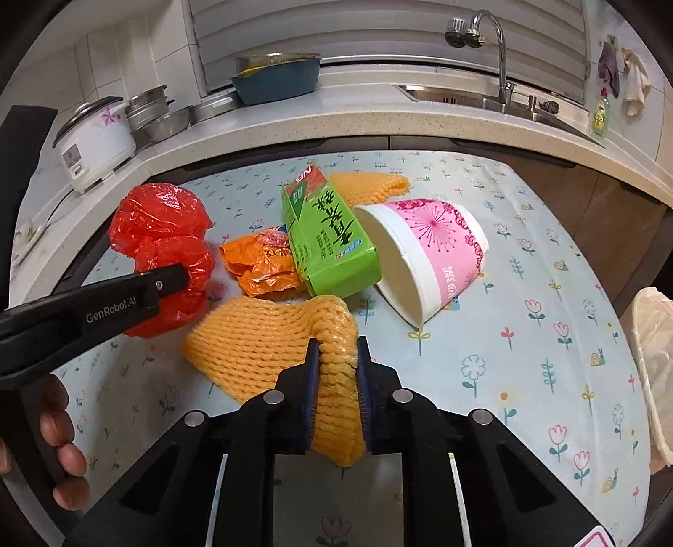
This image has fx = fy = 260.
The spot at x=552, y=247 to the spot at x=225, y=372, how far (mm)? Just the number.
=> 302
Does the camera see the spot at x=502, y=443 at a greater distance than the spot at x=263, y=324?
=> no
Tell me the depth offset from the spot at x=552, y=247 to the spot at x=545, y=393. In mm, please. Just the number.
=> -82
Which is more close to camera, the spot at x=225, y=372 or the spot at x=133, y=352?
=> spot at x=225, y=372
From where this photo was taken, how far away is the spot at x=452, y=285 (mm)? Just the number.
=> 154
